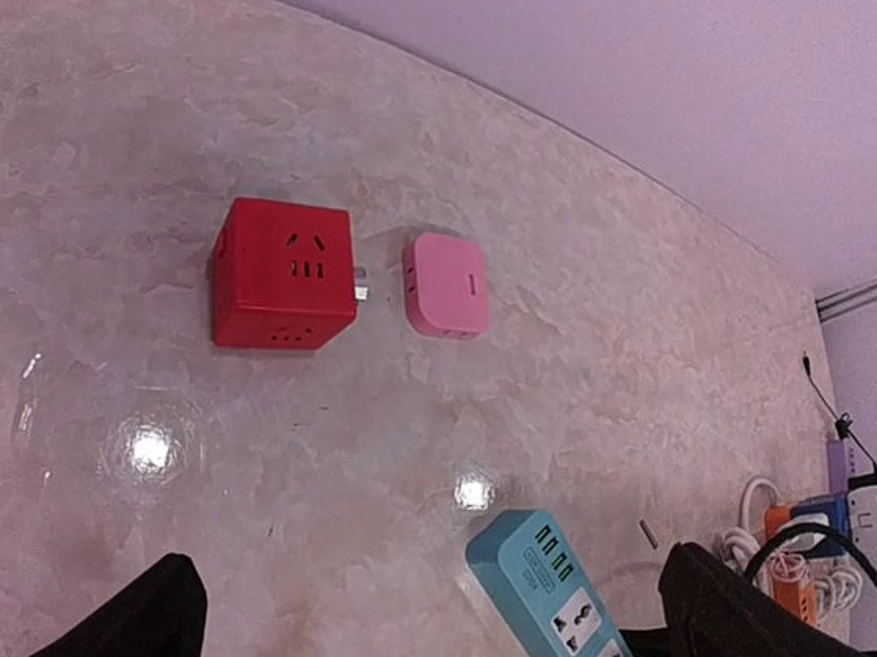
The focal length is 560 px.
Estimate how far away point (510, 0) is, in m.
0.385
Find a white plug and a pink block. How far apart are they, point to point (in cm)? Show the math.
White plug: pixel (873, 510), depth ~ 39.4 cm
Pink block: pixel (444, 267), depth ~ 35.1 cm
Gap in the image plane ~ 48.2 cm
Depth gap = 39.4 - 35.1 = 4.3 cm
Straight-line distance = sqrt(gap in the image plane**2 + depth gap**2) = sqrt(48.2**2 + 4.3**2) = 48.4 cm
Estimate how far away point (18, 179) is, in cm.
24.3
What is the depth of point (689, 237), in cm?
57.3
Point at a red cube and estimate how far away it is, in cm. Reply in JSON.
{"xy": [284, 272], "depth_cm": 24.6}
